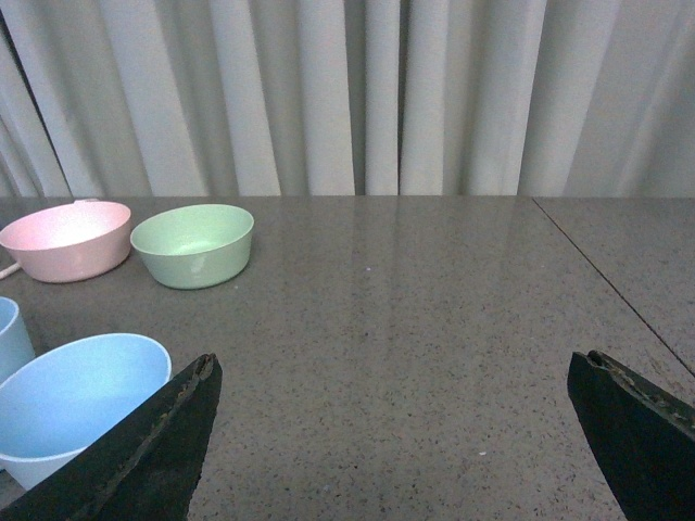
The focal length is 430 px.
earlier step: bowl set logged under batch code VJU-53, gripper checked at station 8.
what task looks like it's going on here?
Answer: it looks like a gripper is being used to handle or sort some pastel dishes, though the exact goal isn't clear.
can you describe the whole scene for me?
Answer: a few pastel bowls in pink, green and light blue sit on the left side of a speckled grey-brown surface, with part of another light blue container at the left edge. a pale curtain hangs across the back. two dark gripper fingers show at the bottom, with nothing between them.
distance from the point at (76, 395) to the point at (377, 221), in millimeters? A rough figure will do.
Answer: roughly 388 mm
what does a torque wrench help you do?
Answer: it lets you tighten a bolt or nut to a specific torque so it's neither too loose nor too tight.
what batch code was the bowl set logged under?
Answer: VJU-53
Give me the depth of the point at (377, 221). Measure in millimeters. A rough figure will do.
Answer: roughly 550 mm
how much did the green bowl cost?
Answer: can't tell from the photo
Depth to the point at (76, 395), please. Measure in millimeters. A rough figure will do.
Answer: roughly 234 mm
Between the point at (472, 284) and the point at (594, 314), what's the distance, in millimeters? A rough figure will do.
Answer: roughly 107 mm
